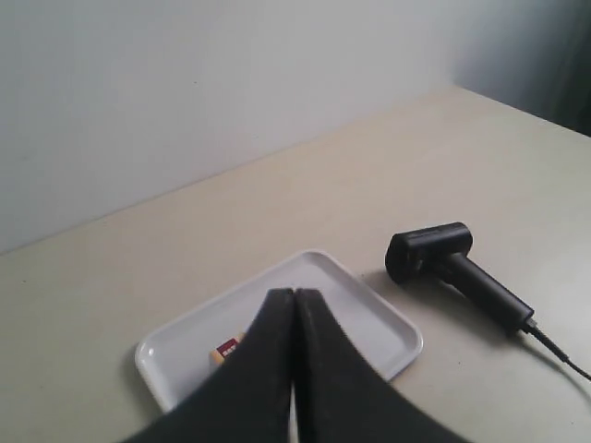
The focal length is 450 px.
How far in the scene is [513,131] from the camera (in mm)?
868

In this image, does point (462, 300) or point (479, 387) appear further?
point (462, 300)

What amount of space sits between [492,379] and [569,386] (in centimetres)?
7.3

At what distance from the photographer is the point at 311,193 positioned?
708 millimetres

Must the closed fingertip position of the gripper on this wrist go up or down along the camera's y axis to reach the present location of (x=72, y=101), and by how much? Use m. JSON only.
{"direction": "up", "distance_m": 0.151}

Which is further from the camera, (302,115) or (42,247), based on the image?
(302,115)

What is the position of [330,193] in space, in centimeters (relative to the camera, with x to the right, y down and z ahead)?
(5.7, -1.2, 70.8)

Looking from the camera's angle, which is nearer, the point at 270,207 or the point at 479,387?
the point at 479,387

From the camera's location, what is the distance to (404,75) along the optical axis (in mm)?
921

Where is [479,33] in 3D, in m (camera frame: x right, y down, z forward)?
(0.408, -0.367, 1.006)

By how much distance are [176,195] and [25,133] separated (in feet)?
0.736

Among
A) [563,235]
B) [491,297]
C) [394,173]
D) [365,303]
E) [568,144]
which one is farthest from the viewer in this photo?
[568,144]

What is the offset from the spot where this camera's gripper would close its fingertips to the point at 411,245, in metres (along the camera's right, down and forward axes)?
(0.127, 0.017, 0.380)

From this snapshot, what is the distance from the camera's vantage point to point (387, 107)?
3.084 ft

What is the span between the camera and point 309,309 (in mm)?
101

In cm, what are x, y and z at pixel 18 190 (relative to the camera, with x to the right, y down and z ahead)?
(-34.1, -1.3, 56.8)

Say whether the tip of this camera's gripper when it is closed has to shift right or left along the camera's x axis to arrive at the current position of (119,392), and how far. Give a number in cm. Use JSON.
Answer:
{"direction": "left", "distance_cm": 16.9}

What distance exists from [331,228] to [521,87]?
915 millimetres

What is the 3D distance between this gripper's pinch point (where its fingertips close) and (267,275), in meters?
0.444

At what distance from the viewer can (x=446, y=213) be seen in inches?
26.31

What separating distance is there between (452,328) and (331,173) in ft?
1.080

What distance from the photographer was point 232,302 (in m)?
0.530

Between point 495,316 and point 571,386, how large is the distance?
0.091 meters

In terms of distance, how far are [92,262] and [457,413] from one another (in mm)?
454

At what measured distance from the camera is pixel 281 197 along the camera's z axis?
2.295 feet

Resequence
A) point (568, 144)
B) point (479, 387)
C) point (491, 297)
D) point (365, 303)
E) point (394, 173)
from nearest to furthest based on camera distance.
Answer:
point (479, 387) → point (491, 297) → point (365, 303) → point (394, 173) → point (568, 144)

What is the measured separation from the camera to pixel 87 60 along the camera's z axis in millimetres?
537
